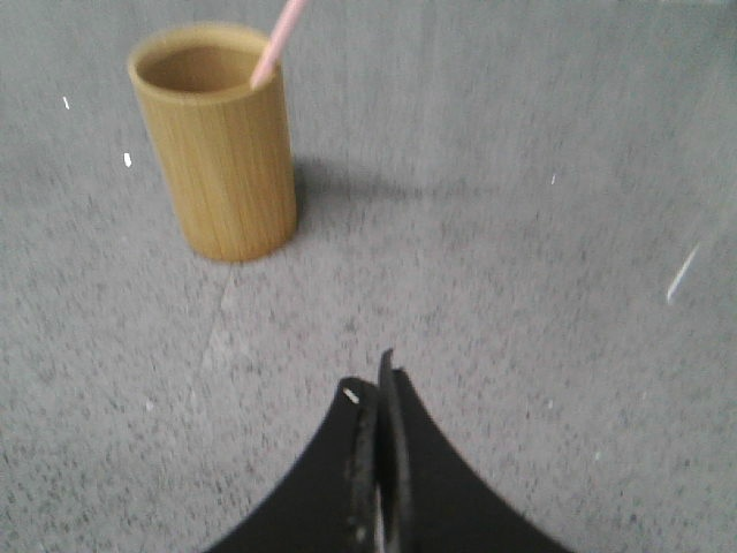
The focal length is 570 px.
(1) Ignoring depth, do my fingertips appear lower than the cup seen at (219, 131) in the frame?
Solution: yes
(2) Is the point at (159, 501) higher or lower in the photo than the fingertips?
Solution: lower
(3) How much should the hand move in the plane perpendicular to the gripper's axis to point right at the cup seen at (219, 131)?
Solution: left 82 millimetres / up 30 millimetres
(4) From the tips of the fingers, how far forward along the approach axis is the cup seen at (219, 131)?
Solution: roughly 209 millimetres
